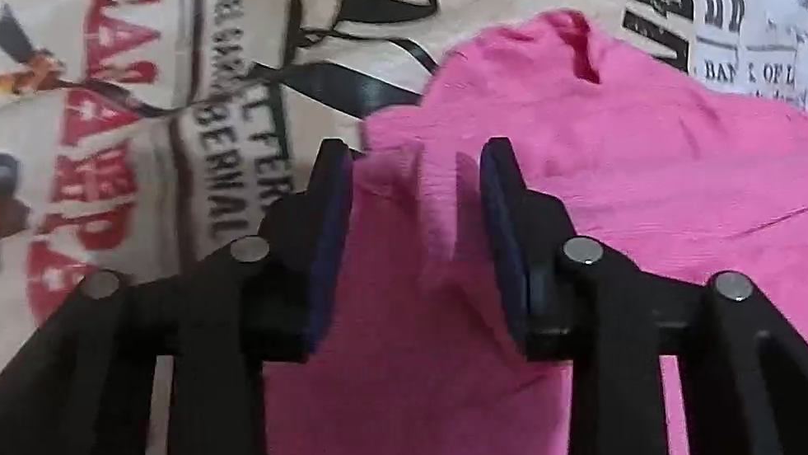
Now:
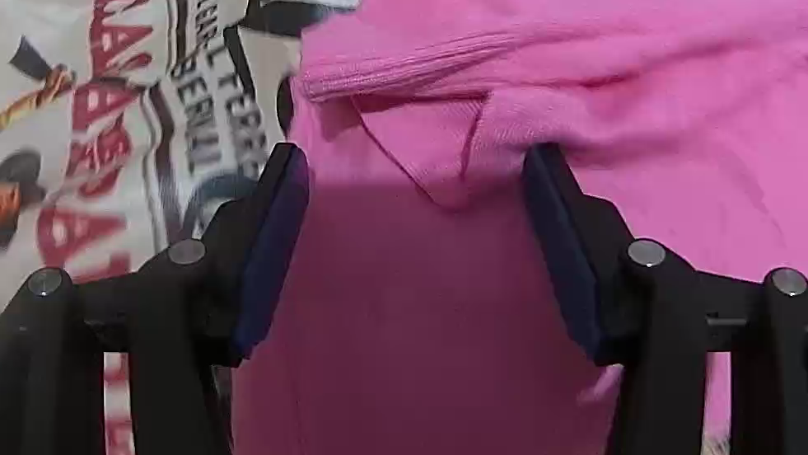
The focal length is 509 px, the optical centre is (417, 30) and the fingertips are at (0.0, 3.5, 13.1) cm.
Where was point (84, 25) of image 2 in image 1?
[79, 8]
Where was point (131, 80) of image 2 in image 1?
[134, 95]
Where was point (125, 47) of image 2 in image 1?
[126, 48]
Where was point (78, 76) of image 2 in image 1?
[67, 69]
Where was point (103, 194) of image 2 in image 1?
[108, 243]
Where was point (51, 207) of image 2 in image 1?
[42, 242]
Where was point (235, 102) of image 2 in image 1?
[266, 163]
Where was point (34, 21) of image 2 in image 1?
out of view
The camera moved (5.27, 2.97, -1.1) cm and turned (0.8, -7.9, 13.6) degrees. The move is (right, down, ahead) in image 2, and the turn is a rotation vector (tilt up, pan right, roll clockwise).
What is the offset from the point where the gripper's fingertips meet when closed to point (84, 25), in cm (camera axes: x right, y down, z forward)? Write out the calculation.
Match in image 1: (79, 8)
Lens distortion: too large to triangulate
Estimated depth ≈ 23.4 cm
Right of the camera ≈ -18.1 cm
Down from the camera ≈ -0.3 cm
From the fingertips = (right, down, depth) − fingertips = (-18.1, -0.3, 23.4) − (0.0, 3.5, 13.1) = (-18.1, -3.8, 10.3) cm
Is that point where the fingertips would close? no
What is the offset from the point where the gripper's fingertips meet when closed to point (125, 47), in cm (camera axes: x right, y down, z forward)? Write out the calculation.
Match in image 1: (126, 48)
Lens distortion: too large to triangulate
Estimated depth ≈ 23.1 cm
Right of the camera ≈ -15.0 cm
Down from the camera ≈ 0.9 cm
From the fingertips = (right, down, depth) − fingertips = (-15.0, 0.9, 23.1) − (0.0, 3.5, 13.1) = (-15.0, -2.6, 10.0) cm
Is that point where the fingertips would close? no
